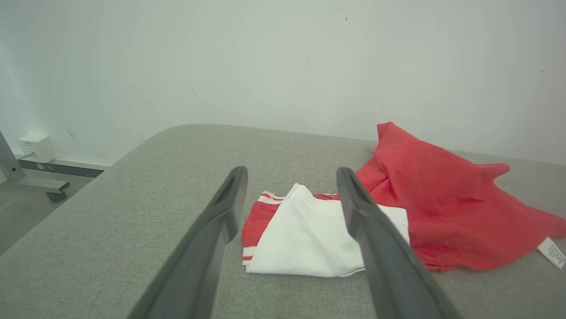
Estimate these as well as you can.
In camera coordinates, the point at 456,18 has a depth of 54 centimeters.
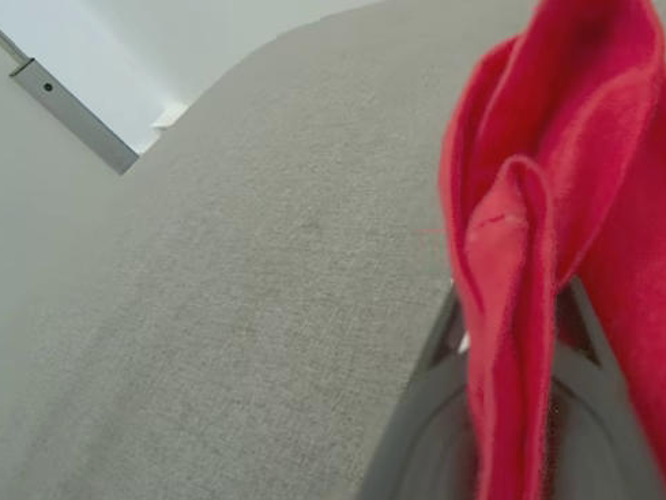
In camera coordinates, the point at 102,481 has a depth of 33 centimeters.
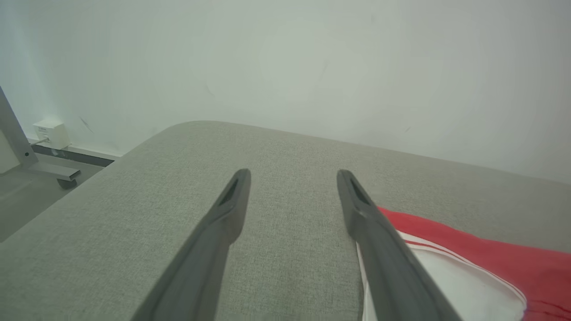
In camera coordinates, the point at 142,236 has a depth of 22 centimeters.
